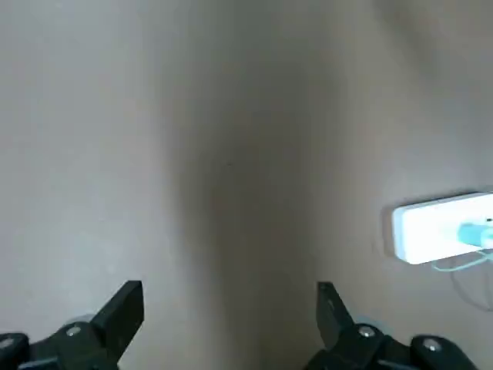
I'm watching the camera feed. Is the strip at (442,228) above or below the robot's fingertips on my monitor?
above

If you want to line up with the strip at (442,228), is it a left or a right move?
right

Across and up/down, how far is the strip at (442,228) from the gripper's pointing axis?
30.7 centimeters right, then 4.9 centimeters down

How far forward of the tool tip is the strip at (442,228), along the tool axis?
30.8 centimeters

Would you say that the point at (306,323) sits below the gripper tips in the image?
yes

